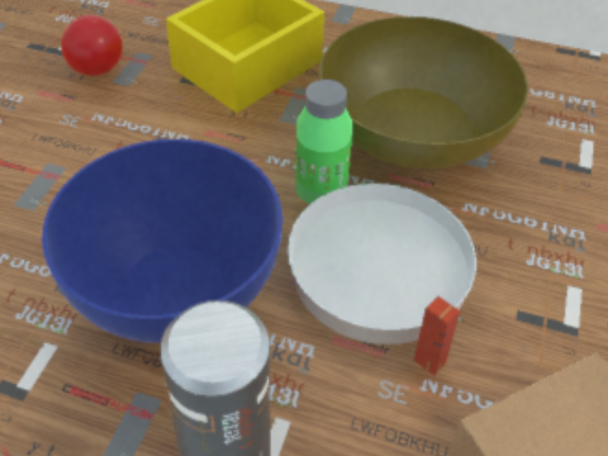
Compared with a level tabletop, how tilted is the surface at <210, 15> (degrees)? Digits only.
90
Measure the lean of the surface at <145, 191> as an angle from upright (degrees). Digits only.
29
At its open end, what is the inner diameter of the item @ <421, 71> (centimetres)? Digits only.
16.9
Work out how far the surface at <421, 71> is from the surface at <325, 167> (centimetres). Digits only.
18.9
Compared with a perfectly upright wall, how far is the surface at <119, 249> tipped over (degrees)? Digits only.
46
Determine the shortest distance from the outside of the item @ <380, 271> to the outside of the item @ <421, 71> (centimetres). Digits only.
2.0
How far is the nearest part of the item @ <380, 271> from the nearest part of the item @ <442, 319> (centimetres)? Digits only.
0.5
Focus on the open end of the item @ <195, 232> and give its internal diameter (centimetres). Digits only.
15.0
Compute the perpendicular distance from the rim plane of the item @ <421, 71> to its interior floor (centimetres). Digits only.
5.6
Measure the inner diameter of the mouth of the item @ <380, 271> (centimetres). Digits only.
13.3
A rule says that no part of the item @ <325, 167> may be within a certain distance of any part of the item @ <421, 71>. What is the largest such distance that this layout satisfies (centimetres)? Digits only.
0.6
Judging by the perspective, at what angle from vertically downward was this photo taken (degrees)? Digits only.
41
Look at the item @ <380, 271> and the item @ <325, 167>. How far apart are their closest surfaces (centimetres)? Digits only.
0.4
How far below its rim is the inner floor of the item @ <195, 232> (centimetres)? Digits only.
7.2
